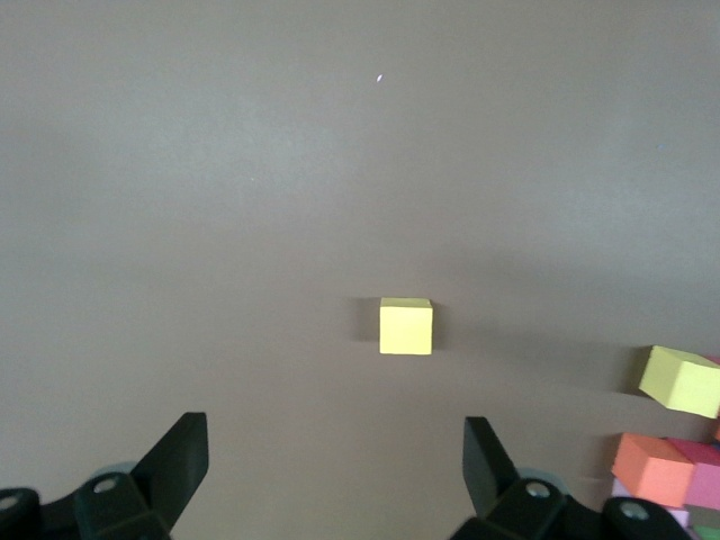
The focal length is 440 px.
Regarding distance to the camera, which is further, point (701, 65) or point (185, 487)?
point (701, 65)

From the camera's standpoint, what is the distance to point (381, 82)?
1.791 feet

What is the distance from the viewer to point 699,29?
519 mm

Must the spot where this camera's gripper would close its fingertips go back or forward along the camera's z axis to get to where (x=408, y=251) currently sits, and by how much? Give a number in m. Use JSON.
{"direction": "forward", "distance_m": 0.413}

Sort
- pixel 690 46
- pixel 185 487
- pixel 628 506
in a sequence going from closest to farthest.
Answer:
pixel 628 506
pixel 185 487
pixel 690 46

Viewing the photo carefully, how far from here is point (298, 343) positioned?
0.605 metres

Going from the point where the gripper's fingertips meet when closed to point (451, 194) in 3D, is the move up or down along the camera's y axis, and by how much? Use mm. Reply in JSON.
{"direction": "up", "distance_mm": 167}

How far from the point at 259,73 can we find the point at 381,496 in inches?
23.94

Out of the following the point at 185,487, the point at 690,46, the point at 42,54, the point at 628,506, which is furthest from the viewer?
the point at 42,54

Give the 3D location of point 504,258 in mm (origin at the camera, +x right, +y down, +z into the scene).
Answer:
(185, -22, 573)

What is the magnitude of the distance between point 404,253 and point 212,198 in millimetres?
266

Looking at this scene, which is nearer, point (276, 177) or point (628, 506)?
point (628, 506)

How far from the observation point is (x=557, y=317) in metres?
0.582

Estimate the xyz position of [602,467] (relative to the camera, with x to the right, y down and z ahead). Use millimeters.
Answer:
(339, 273, 612)

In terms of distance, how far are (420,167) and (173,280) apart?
367 mm

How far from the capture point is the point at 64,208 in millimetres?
591

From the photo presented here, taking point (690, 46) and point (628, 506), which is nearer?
point (628, 506)

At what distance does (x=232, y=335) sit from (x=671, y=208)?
60.4 centimetres

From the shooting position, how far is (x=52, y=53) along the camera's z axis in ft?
1.835

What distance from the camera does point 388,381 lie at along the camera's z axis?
0.608m

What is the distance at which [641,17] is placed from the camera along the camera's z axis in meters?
0.520

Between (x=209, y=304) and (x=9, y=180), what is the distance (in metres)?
0.318

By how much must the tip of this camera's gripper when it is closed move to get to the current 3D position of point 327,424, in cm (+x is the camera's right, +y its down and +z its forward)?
(-4.1, 15.2, 45.8)

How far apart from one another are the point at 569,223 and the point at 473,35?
0.265 m

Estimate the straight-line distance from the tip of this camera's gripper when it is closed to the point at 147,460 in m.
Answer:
0.069

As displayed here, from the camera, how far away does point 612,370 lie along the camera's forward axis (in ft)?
1.935

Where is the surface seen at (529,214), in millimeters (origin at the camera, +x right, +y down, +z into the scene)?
(214, -78, 562)
